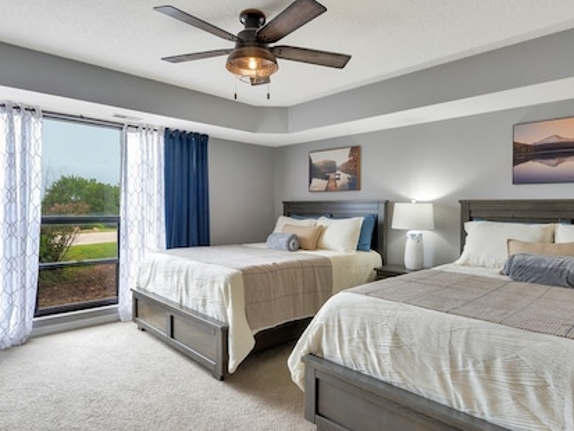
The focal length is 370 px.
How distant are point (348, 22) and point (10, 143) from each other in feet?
10.3

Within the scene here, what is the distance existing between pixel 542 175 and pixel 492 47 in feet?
3.95

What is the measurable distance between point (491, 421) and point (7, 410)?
2.74 meters

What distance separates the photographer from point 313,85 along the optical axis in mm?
3758

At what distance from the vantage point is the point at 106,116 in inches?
152

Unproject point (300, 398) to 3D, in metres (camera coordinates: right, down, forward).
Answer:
(0.10, 1.24, 2.49)

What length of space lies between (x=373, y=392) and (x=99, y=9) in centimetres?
274

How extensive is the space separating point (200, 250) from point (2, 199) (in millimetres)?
1841

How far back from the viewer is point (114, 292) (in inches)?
169

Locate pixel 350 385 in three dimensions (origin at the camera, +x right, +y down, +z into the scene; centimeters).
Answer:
(33, 88, 190)

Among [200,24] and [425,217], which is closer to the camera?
[200,24]

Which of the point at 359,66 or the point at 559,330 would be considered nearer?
the point at 559,330

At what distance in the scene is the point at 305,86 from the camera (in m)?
3.80

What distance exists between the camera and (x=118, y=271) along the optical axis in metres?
4.21

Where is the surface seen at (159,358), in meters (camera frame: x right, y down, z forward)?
(-1.08, 1.21, 3.15)

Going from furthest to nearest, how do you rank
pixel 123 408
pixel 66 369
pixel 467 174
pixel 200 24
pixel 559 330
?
pixel 467 174 > pixel 66 369 > pixel 123 408 > pixel 200 24 > pixel 559 330

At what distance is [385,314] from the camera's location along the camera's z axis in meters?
1.83

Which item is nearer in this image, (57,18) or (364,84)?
(57,18)

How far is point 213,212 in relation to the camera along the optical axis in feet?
16.3

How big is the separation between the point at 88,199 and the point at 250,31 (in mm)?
2879

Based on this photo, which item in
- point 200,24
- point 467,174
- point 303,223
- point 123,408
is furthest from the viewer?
point 303,223

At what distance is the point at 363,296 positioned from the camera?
6.63 ft

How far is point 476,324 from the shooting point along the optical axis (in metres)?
1.58
